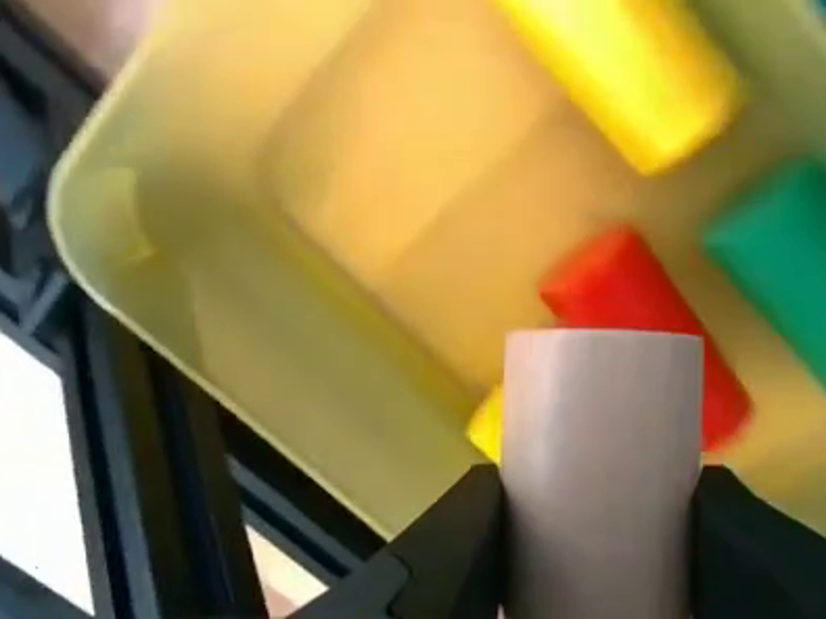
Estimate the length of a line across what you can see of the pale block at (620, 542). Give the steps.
Physical size ≈ 2.3 cm
Edges: (511, 539), (684, 544)
Size in the image = √((684 − 511)² + (544 − 539)²) = 173 px
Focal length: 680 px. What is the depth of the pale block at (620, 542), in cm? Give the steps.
Depth = focal length × physical size ÷ size in the image = 680 × 2.3 ÷ 173 = 9.0 cm
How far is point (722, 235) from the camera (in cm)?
15.9
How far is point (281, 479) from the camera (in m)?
0.219
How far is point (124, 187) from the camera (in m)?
0.137
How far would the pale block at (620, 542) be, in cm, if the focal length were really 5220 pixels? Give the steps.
Depth = focal length × physical size ÷ size in the image = 5220 × 2.3 ÷ 173 = 69.4 cm
